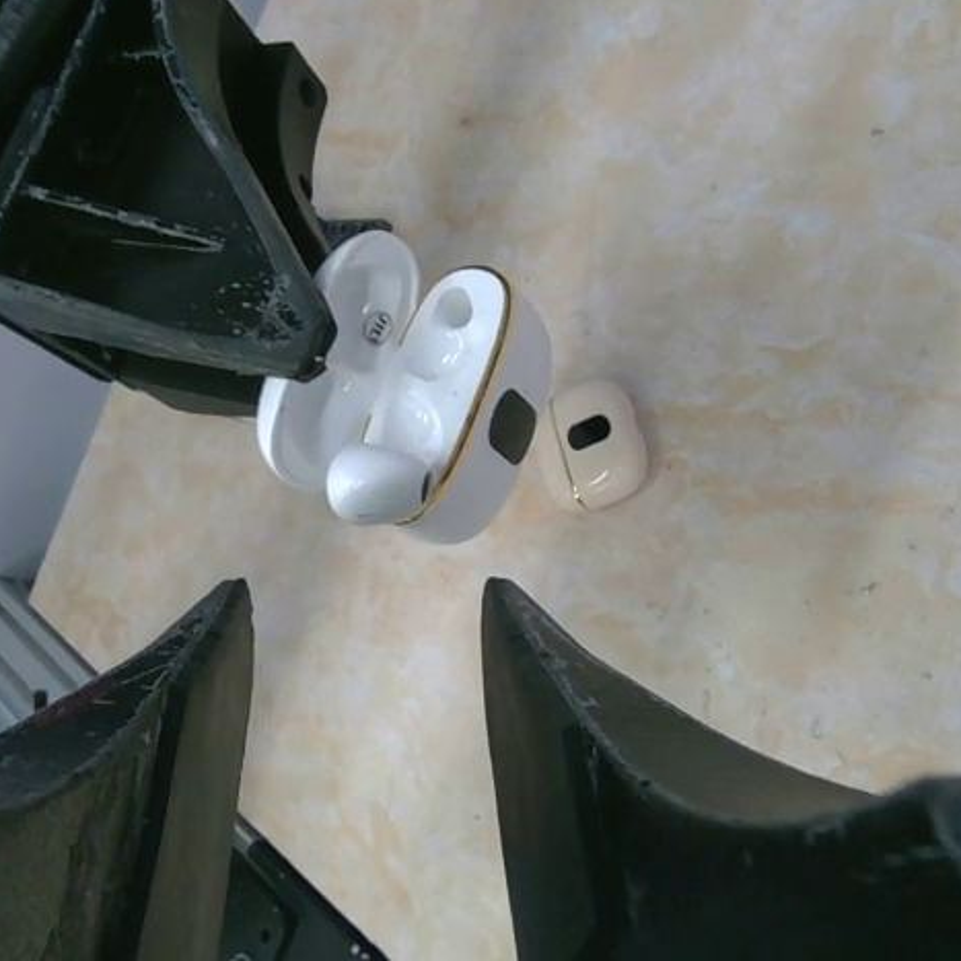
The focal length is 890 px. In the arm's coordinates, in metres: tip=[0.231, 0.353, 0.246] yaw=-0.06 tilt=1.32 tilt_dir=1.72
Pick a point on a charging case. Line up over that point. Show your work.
Charging case: pixel (431, 389)
Where the gripper would land: (789, 715)
Offset right in the image ≈ 0.004 m
Offset up in the image ≈ 0.042 m
Image right, in the arm's axes = (cos(yaw), sin(yaw)) = (cos(-0.06), sin(-0.06)) = (0.998, -0.060)
Image up, in the arm's axes = (-sin(yaw), cos(yaw)) = (0.060, 0.998)
Move = offset right × image right + offset up × image up = 0.004 × (0.998, -0.060) + 0.042 × (0.060, 0.998) = (0.007, 0.042) m
Goal = tip + move = (0.231, 0.353) + (0.007, 0.042) = (0.238, 0.395) m
Distance to move = √(0.007² + 0.042²) = 0.043 m
Lined up already (within 0.02 m)? 0.043 ≥ 0.02, so no
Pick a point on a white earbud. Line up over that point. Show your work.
White earbud: pixel (375, 478)
Where the gripper would land: (789, 715)
Offset right in the image ≈ 0.001 m
Offset up in the image ≈ 0.021 m
Image right, in the arm's axes = (cos(yaw), sin(yaw)) = (cos(-0.06), sin(-0.06)) = (0.998, -0.060)
Image up, in the arm's axes = (-sin(yaw), cos(yaw)) = (0.060, 0.998)
Move = offset right × image right + offset up × image up = 0.001 × (0.998, -0.060) + 0.021 × (0.060, 0.998) = (0.002, 0.021) m
Goal = tip + move = (0.231, 0.353) + (0.002, 0.021) = (0.233, 0.374) m
Distance to move = √(0.002² + 0.021²) = 0.021 m
Lined up already (within 0.02 m)? 0.021 ≥ 0.02, so no
